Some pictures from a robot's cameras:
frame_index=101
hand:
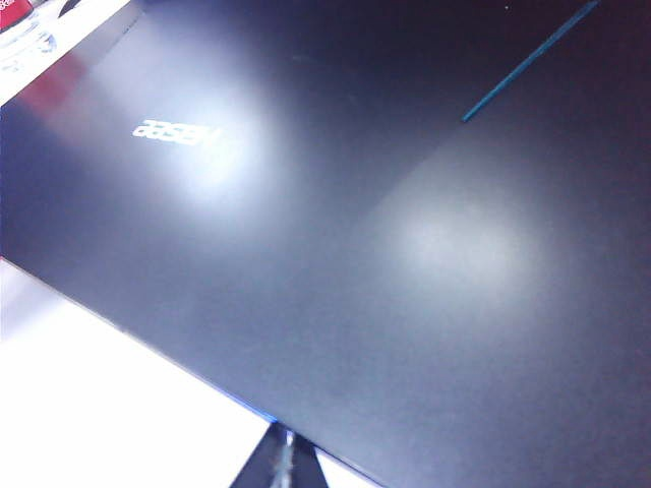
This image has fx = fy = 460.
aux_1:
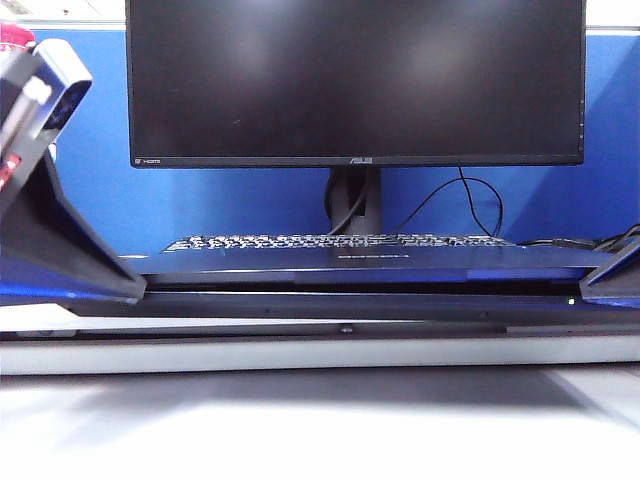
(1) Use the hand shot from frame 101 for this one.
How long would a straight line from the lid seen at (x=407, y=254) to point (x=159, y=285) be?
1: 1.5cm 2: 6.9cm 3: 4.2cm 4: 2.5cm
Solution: 2
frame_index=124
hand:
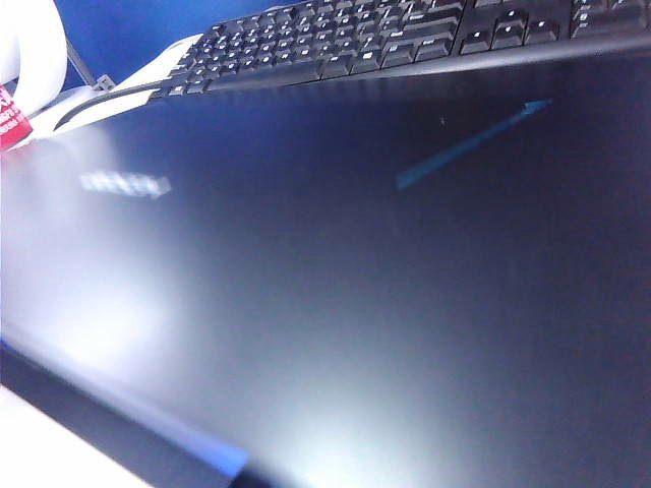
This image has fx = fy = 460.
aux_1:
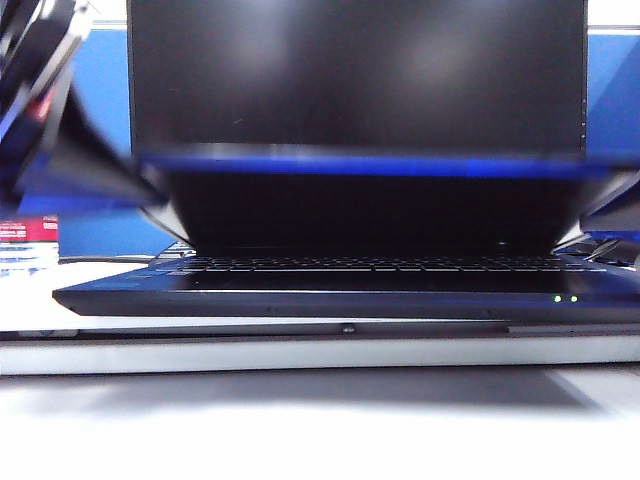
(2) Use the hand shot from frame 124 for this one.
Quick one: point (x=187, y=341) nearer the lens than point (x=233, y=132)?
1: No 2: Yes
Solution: 2
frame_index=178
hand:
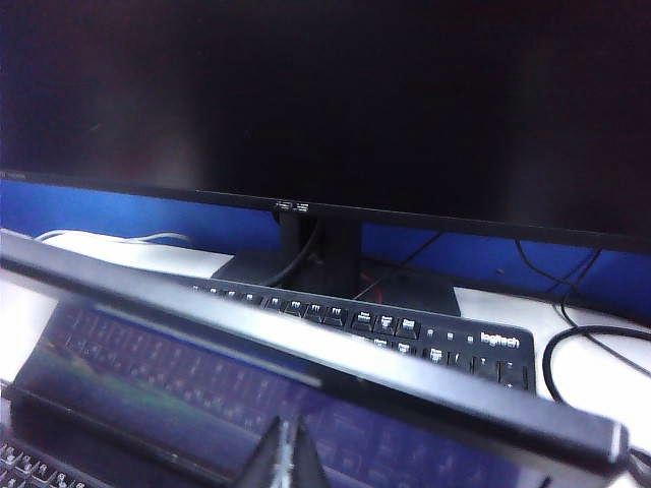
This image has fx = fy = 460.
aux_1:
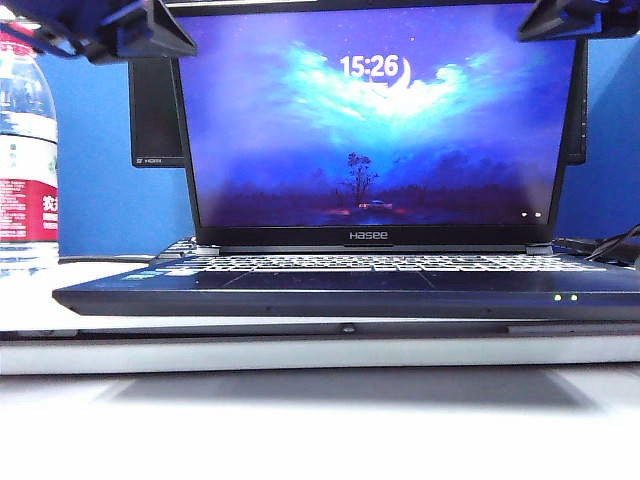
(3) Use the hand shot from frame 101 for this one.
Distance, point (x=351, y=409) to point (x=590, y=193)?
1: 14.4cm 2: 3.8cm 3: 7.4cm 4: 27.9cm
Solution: 3
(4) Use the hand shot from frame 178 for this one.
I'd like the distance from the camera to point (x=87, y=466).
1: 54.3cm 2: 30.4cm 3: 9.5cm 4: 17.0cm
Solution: 2
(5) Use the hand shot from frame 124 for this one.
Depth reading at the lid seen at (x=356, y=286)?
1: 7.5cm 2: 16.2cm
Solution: 2
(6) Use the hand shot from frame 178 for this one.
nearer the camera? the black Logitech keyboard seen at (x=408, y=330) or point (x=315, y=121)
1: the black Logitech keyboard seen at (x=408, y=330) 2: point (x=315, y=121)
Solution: 2
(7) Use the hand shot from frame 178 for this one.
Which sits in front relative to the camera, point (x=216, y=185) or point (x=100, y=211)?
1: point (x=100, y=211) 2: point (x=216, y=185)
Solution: 2
